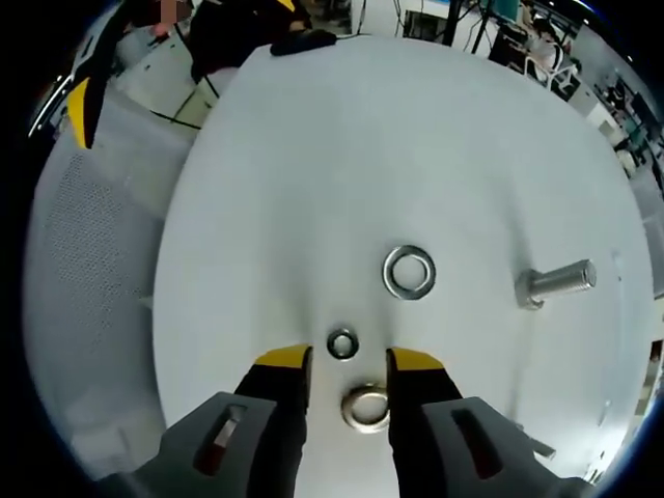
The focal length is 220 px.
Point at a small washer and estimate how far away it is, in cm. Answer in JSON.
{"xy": [411, 295], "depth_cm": 12.7}
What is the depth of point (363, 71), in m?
0.197
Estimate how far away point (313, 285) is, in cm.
13.2
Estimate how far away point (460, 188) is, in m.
0.147
